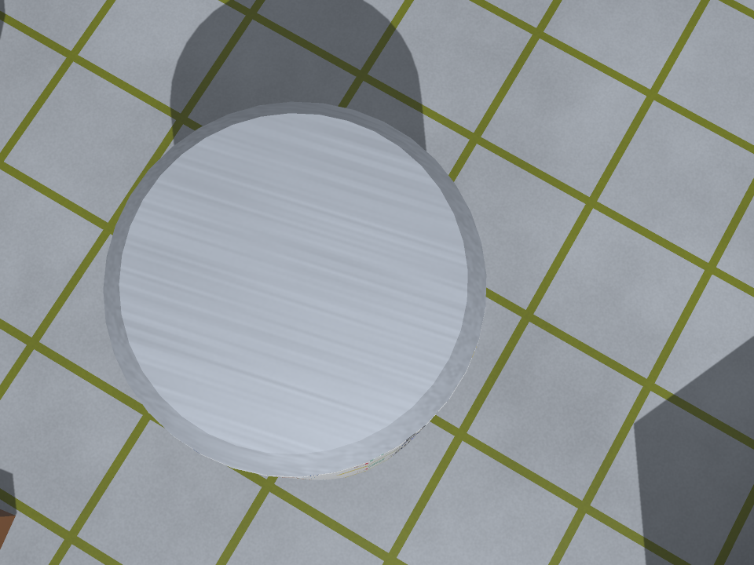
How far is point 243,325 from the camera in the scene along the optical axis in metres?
0.186

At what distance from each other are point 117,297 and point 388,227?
0.053 m

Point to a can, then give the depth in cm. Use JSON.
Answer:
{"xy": [295, 290], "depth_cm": 18.8}

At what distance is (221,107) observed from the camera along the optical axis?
311mm

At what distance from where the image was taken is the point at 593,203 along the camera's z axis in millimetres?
306

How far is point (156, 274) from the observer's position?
18.8cm

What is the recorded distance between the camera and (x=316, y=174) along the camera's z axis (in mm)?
193

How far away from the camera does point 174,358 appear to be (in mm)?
185

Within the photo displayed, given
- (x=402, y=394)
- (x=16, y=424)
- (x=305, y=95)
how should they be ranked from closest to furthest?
(x=402, y=394) → (x=16, y=424) → (x=305, y=95)

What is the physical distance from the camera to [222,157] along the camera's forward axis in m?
0.193

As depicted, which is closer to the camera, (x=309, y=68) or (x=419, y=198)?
(x=419, y=198)

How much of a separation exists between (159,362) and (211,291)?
16mm

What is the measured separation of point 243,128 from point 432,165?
3.8 centimetres

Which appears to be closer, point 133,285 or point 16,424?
point 133,285

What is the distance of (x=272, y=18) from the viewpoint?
318mm

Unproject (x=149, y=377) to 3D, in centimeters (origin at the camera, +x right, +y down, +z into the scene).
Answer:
(-4.2, 1.8, 18.4)

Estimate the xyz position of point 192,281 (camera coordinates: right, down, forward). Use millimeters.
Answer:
(-35, 0, 188)
